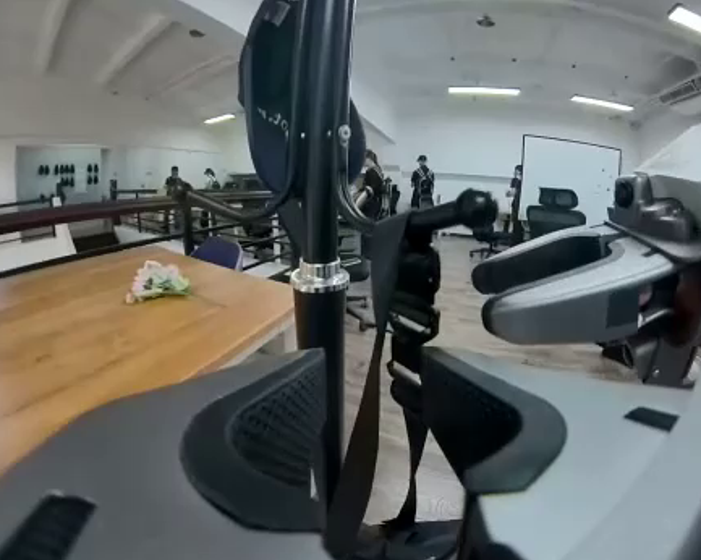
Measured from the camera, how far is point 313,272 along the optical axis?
210mm

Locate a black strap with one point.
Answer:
[378, 348]

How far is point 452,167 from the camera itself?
4.379 metres

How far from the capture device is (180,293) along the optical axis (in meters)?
0.608

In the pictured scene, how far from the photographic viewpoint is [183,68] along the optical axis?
2.810m

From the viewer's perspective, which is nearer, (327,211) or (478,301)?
(327,211)

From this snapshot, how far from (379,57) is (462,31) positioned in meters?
1.476

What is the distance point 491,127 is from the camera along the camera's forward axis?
3851 mm

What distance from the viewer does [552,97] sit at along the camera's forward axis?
9.905 ft

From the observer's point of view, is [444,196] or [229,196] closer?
[229,196]

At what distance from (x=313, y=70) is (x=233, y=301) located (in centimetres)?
59.1

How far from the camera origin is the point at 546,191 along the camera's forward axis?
1456mm

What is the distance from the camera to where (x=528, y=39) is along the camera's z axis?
182.2 centimetres

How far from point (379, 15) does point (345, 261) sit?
3.183 m

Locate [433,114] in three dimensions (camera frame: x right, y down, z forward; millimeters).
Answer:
(1709, -3439, 4144)

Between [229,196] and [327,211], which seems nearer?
[327,211]

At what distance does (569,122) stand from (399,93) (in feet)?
12.476

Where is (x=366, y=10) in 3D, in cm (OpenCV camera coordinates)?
(11.8, -329.4, 188.8)
